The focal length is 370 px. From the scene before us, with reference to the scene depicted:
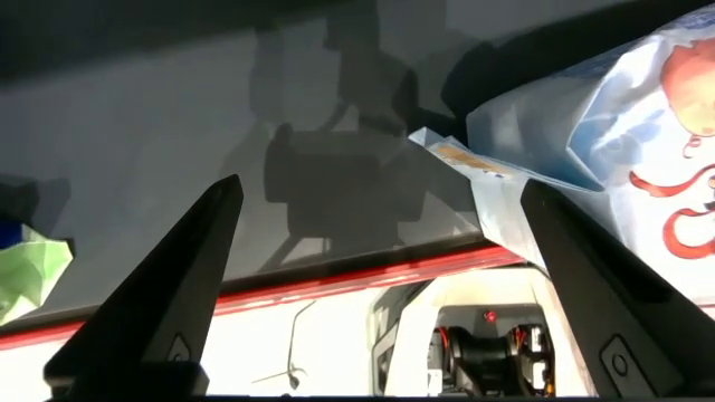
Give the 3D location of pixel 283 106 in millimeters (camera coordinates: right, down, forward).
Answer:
(-39, -55, 200)

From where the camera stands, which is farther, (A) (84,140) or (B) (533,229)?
(A) (84,140)

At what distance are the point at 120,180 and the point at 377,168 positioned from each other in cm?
14.4

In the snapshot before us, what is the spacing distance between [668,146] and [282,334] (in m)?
1.153

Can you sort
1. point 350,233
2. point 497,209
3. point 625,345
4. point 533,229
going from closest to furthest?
1. point 625,345
2. point 533,229
3. point 497,209
4. point 350,233

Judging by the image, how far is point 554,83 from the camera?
0.360 feet

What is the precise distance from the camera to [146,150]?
0.205m

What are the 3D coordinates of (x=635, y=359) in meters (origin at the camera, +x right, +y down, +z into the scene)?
(0.056, 0.030, 0.073)

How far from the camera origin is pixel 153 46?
0.203m

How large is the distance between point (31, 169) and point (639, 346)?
0.280 meters

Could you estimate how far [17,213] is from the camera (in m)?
0.210

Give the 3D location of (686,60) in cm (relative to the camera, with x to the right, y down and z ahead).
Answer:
(7.4, -3.3, 8.2)

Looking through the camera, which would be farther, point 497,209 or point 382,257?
point 382,257

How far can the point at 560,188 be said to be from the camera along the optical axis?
0.104 metres

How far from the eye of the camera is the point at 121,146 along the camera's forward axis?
206 millimetres

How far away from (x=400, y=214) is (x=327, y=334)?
99.7cm

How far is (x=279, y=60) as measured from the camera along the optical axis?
200 mm

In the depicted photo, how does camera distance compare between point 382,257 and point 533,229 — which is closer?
point 533,229

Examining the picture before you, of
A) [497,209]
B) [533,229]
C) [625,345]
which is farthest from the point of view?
[497,209]

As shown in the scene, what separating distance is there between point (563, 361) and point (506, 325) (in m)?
0.157

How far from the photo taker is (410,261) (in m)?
0.206

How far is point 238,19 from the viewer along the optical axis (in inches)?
7.85
